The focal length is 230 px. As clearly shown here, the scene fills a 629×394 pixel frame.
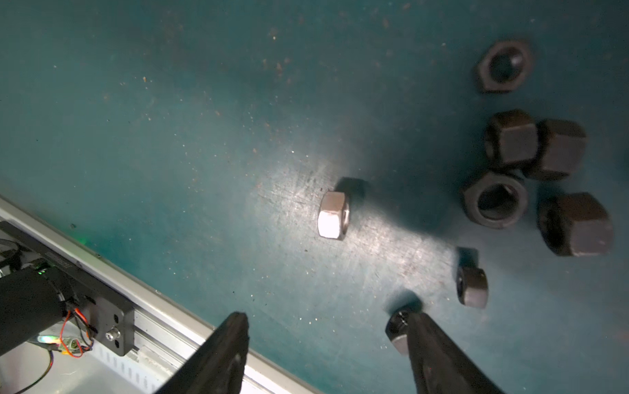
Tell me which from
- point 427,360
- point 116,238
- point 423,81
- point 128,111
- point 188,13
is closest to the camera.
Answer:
point 427,360

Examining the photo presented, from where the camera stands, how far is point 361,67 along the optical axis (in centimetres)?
11.7

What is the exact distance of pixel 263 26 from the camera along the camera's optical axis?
128 millimetres

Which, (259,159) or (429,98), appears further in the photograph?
(259,159)

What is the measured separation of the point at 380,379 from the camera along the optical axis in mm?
161

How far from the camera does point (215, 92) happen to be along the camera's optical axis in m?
0.148

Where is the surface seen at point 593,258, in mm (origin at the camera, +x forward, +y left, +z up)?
(104, -132, -27)

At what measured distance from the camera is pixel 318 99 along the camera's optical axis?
0.420ft

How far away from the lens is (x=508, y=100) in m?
0.100

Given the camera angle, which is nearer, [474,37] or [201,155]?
[474,37]

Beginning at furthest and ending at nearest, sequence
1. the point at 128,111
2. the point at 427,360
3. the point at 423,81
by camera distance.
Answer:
the point at 128,111, the point at 423,81, the point at 427,360

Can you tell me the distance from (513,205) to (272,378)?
0.211 m

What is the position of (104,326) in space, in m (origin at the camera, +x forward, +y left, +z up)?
(0.239, 0.211, -0.121)

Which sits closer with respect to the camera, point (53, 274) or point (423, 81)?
point (423, 81)

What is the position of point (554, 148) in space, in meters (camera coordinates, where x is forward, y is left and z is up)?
(0.088, -0.095, 0.018)

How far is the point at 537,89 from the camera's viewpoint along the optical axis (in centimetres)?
9.6

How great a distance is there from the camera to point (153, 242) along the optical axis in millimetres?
204

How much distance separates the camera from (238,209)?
16.5 cm

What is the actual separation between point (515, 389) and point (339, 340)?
0.105 m

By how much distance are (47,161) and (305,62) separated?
0.869 feet

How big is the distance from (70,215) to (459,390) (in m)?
0.330

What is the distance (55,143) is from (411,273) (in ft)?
1.020

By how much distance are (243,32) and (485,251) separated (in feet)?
0.571
